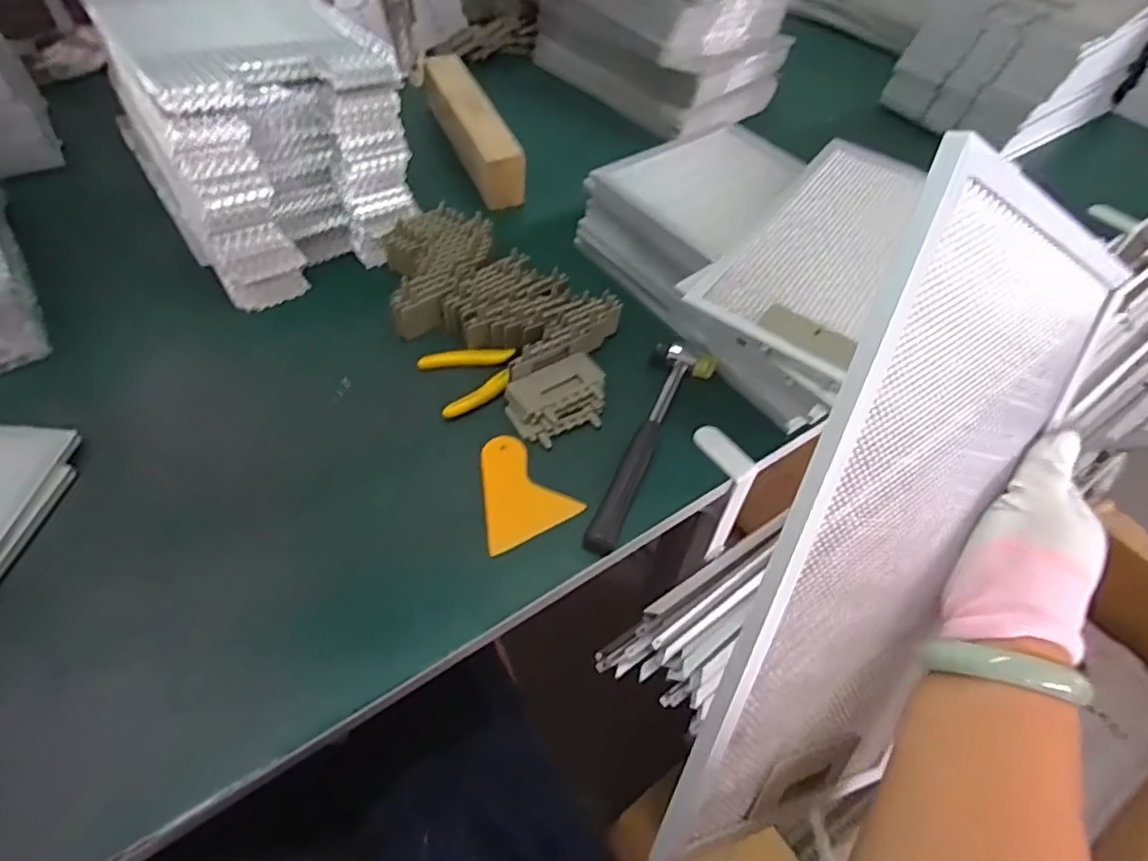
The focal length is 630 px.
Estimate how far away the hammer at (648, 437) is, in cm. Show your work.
Opposite edges: (691, 350), (583, 545)
Physical span across the line of sight ≈ 19.9 cm
Span in pixels = √((691 - 583)² + (545 - 350)²) = 223 px
Depth = focal length · physical span / span in pixels = 630 · 19.9 / 223 = 56.2 cm
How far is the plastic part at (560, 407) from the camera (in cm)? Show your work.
Opposite edges: (507, 416), (605, 374)
Physical span across the line of sight ≈ 9.9 cm
Span in pixels = √((605 - 507)² + (416 - 374)²) = 107 px
Depth = focal length · physical span / span in pixels = 630 · 9.9 / 107 = 58.3 cm
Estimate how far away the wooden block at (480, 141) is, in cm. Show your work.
Opposite edges: (431, 56), (519, 206)
Physical span across the line of sight ≈ 22.7 cm
Span in pixels = √((519 - 431)² + (206 - 56)²) = 174 px
Depth = focal length · physical span / span in pixels = 630 · 22.7 / 174 = 82.2 cm
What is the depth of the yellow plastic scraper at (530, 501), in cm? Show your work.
Opposite edges: (503, 434), (503, 554)
Physical span across the line of sight ≈ 10.1 cm
Span in pixels = 554 - 434 = 120 px
Depth = focal length · physical span / span in pixels = 630 · 10.1 / 120 = 53.0 cm
